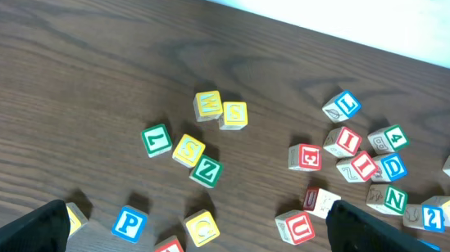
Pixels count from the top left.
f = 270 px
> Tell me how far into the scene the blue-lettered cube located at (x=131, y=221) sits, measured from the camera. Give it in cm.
28.9
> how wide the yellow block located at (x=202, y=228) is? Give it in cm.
3.1
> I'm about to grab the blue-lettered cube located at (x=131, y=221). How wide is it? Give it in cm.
3.1
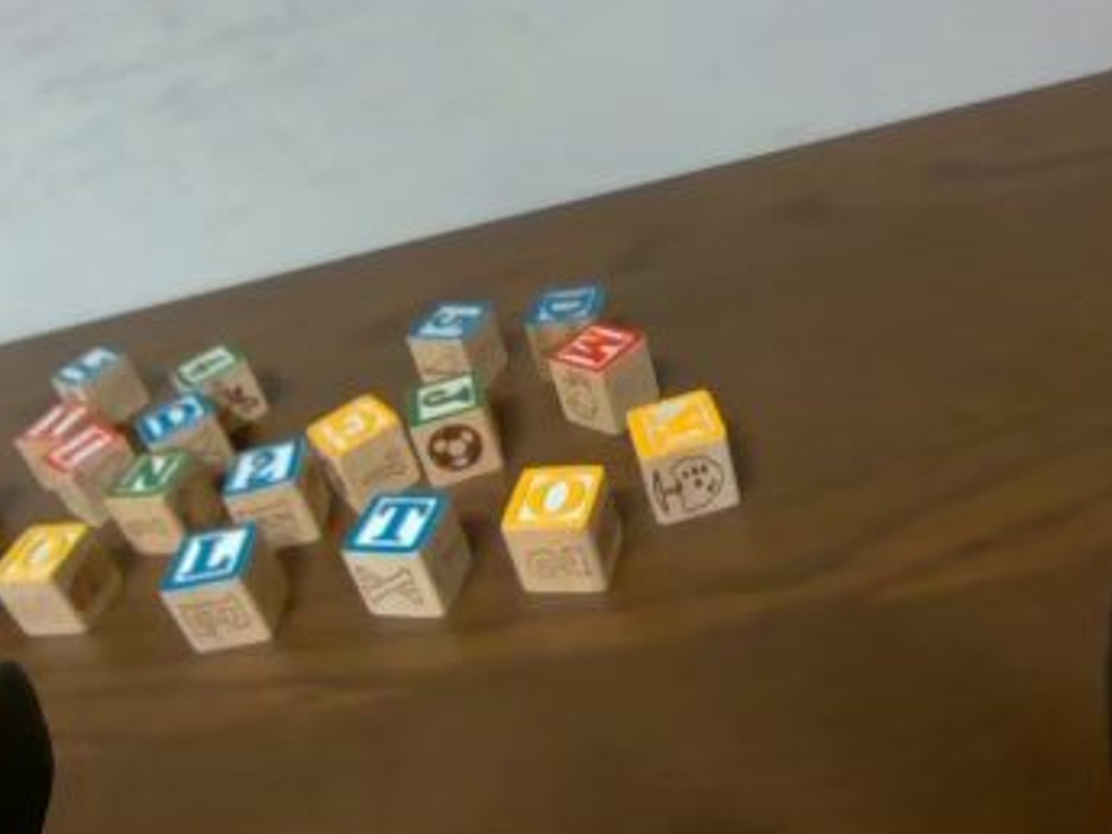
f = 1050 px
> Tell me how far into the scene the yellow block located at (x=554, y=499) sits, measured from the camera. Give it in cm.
34.3
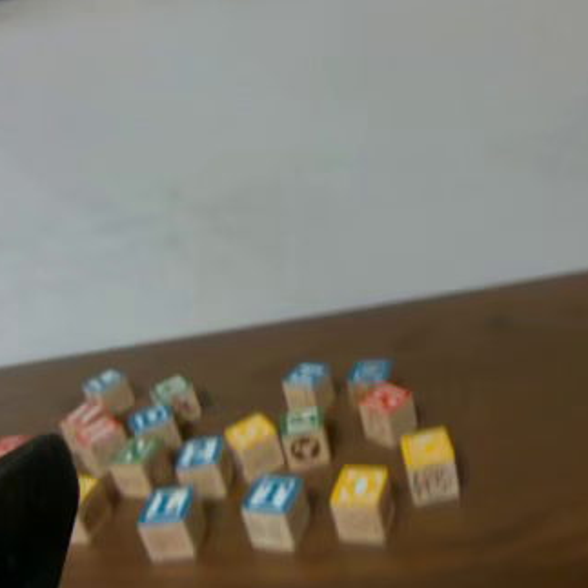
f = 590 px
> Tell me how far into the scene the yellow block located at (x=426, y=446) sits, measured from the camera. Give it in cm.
37.5
